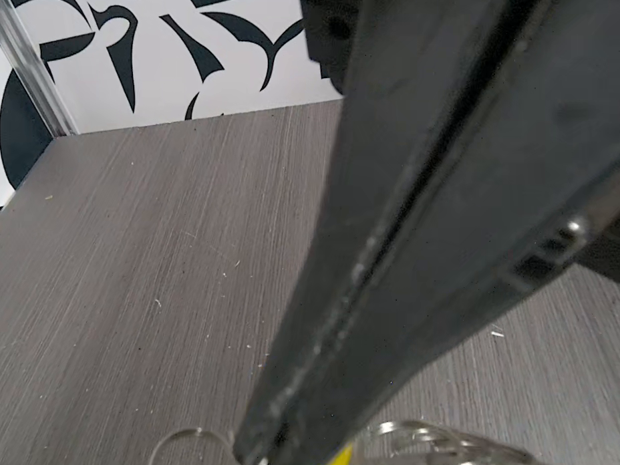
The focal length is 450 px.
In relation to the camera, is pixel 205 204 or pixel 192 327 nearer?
pixel 192 327

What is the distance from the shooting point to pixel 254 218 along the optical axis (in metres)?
0.498

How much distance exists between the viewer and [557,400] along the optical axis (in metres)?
0.336

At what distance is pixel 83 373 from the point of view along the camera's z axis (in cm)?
38.4

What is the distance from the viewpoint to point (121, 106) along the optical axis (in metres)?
0.739

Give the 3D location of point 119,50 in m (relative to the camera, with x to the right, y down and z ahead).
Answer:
(-0.304, -0.272, 0.673)

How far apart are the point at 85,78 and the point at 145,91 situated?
10.7 centimetres

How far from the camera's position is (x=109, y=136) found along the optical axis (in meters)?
0.682

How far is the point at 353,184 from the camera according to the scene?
0.067 metres

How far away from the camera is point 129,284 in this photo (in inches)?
17.82

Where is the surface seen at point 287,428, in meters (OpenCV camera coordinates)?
(-0.004, 0.027, 0.066)

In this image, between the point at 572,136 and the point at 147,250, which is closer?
the point at 572,136

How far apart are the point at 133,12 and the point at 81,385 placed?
0.512m

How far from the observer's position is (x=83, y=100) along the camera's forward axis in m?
0.733

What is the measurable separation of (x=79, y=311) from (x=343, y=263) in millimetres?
451

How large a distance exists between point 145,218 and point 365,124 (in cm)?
50.5

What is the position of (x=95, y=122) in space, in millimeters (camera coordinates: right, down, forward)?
(-393, -189, 762)

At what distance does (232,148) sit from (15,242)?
1.034 ft

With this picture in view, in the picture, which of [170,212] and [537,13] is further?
[170,212]

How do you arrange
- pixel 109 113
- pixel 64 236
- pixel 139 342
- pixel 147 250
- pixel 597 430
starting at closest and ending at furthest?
pixel 597 430 → pixel 139 342 → pixel 147 250 → pixel 64 236 → pixel 109 113

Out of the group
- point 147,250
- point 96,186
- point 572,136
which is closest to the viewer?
point 572,136

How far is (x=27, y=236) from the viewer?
536mm

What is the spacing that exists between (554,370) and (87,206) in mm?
525
